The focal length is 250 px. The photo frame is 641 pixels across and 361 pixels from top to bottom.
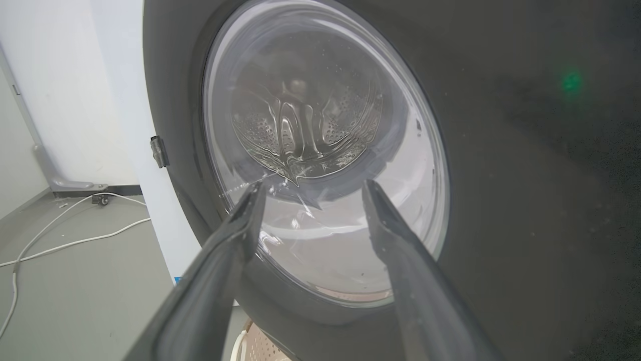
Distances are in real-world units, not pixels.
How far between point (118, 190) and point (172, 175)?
0.911 meters

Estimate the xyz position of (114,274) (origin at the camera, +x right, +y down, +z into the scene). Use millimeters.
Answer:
(-602, 295, 704)

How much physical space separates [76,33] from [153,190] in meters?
0.776

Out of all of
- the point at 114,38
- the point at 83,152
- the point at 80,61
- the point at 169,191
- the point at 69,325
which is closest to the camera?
the point at 114,38

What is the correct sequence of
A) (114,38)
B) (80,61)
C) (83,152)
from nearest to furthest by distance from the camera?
1. (114,38)
2. (80,61)
3. (83,152)

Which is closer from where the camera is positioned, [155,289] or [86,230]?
[155,289]

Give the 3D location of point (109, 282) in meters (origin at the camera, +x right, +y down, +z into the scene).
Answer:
(-0.597, 0.308, 0.680)

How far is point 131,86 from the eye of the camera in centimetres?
34.4

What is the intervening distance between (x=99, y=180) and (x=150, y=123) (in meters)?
0.927

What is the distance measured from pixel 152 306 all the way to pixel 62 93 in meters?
0.825

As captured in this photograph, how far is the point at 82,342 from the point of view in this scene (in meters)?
0.532

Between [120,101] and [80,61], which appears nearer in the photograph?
[120,101]

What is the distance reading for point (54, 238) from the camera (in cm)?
81.6

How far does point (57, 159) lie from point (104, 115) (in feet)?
0.977

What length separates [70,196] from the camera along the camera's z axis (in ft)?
3.263

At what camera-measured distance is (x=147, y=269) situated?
0.726 meters

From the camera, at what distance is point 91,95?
2.777 ft

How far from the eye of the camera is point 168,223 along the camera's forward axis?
0.458m

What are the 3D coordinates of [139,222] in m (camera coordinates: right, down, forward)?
(-0.674, 0.180, 0.910)

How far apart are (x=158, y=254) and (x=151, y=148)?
0.576 metres

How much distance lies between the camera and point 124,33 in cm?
31.4

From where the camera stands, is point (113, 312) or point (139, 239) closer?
point (113, 312)

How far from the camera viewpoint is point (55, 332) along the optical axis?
1.782ft
